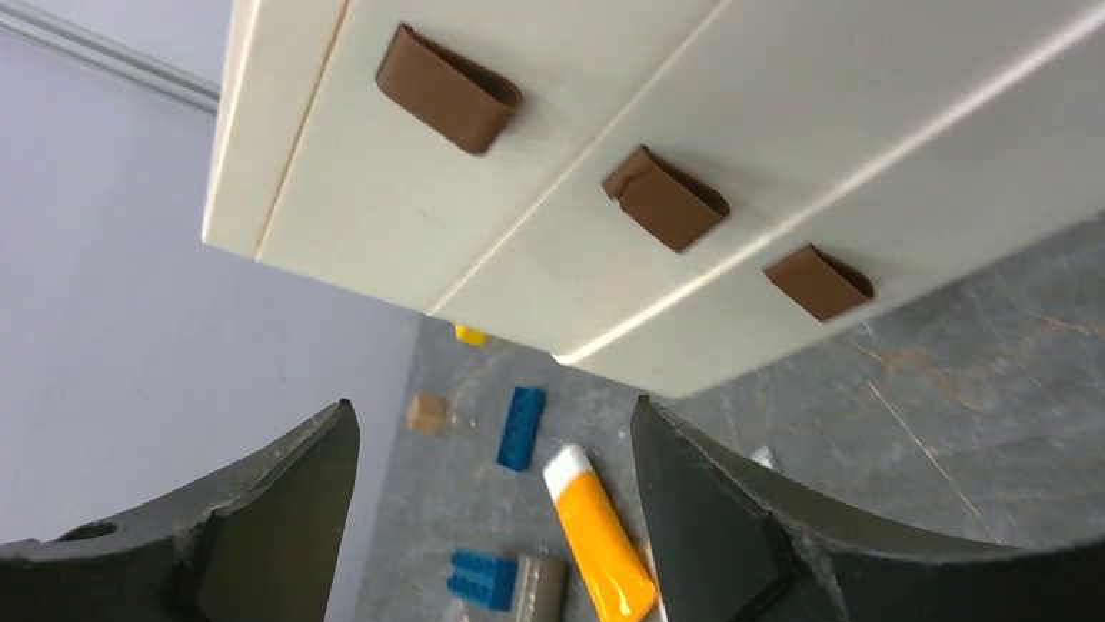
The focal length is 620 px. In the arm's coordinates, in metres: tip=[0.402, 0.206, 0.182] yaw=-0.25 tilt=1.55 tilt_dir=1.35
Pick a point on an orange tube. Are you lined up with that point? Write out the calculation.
Orange tube: at (618, 582)
Spot straight below the gripper: (906, 539)
Gap right in the picture ≈ -0.143 m
Gap up in the picture ≈ 0.019 m (measured parallel to the ground, though from here the point appears below the landing spot)
Picture right, in the arm's axes = (cos(yaw), sin(yaw)) = (cos(-0.25), sin(-0.25)) = (0.969, -0.247)
Picture up, in the arm's axes = (-sin(yaw), cos(yaw)) = (0.247, 0.969)
Move = gap right * picture right + gap up * picture up = -0.143 * (0.969, -0.247) + 0.019 * (0.247, 0.969) = (-0.134, 0.054) m
New position = tip + move = (0.402, 0.206) + (-0.134, 0.054) = (0.268, 0.260) m
Distance to move = sqrt((-0.134)^2 + 0.054^2) = 0.144 m
Lined up (within 0.02 m)? 0.144 >= 0.02, so no
